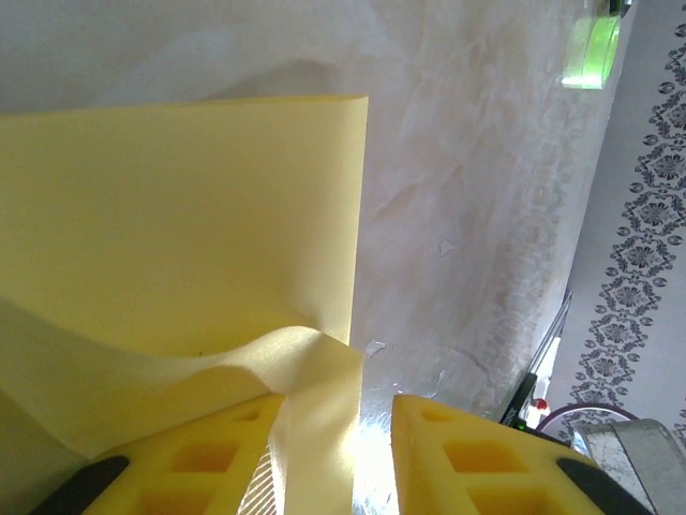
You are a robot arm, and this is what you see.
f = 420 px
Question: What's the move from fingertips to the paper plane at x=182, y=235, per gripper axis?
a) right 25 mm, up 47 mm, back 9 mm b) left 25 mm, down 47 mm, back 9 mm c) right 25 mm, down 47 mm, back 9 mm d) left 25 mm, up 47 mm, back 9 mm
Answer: d

